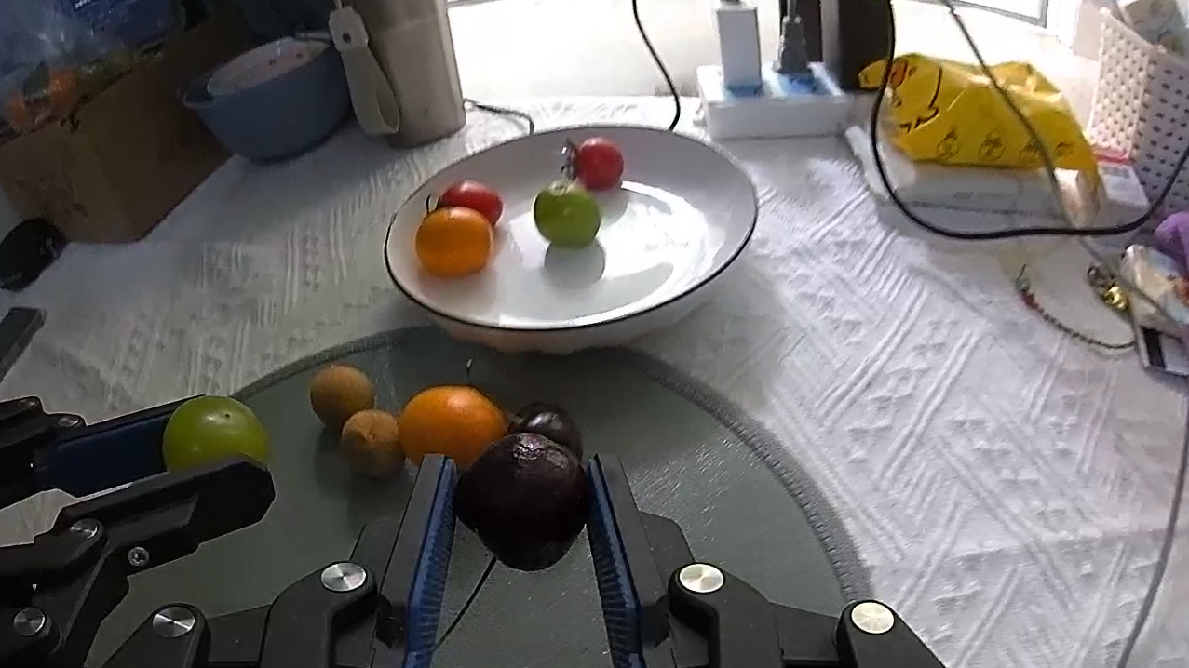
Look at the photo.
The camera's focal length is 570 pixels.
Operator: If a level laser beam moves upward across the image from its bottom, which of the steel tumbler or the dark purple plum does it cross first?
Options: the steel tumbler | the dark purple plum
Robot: the dark purple plum
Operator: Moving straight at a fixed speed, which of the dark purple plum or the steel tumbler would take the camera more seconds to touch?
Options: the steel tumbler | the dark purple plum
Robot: the steel tumbler
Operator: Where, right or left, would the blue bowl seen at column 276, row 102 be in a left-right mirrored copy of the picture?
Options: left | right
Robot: right
